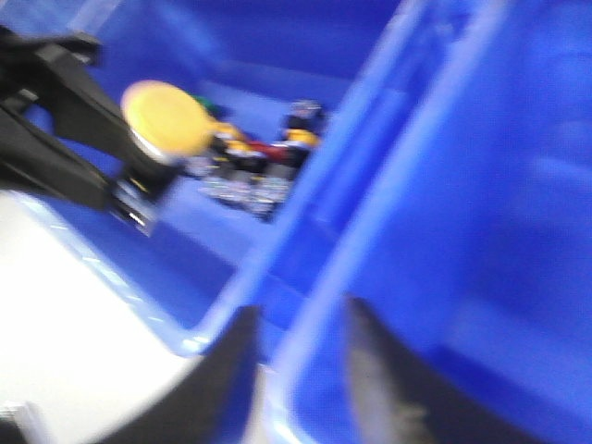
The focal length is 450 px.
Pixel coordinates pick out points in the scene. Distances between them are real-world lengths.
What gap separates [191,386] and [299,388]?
0.14 meters

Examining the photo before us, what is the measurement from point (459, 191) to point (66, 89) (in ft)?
0.75

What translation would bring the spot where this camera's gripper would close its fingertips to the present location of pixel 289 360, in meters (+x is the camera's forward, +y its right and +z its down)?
(0.092, -0.006, 0.036)

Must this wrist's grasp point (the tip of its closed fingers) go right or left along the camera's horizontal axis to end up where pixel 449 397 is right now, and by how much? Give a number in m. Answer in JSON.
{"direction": "right", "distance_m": 0.023}

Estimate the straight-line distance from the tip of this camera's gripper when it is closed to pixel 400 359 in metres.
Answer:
0.04

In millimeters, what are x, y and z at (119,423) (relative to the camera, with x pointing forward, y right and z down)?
(395, -156, 182)

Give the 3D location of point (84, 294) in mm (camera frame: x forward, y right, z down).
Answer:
(509, -240, 91)

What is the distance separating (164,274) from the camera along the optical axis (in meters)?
0.45

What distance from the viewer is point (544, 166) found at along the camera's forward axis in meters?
0.35

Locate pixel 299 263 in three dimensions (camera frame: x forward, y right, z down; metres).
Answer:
(0.274, 0.000, 0.031)

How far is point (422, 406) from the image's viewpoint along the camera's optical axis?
0.07 meters

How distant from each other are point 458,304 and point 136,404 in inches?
11.19

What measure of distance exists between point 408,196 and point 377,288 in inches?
1.95

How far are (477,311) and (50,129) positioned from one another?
307 millimetres

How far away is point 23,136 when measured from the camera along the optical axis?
218 millimetres

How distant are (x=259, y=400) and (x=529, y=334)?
0.695ft

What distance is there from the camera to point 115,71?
1.863 feet

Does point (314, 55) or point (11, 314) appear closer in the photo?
point (314, 55)

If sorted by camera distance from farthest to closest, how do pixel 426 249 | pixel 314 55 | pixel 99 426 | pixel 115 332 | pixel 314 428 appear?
pixel 314 55 > pixel 115 332 > pixel 99 426 > pixel 426 249 > pixel 314 428

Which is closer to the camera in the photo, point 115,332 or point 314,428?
point 314,428

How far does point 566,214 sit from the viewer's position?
1.090ft

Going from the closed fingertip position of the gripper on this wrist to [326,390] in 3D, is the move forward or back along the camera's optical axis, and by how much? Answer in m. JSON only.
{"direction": "forward", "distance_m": 0.100}

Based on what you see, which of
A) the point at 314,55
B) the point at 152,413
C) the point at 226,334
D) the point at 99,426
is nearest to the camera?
the point at 152,413

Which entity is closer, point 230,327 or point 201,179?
point 230,327

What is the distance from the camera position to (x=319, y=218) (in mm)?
267

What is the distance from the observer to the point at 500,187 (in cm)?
32.4

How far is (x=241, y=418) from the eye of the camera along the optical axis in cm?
8.7
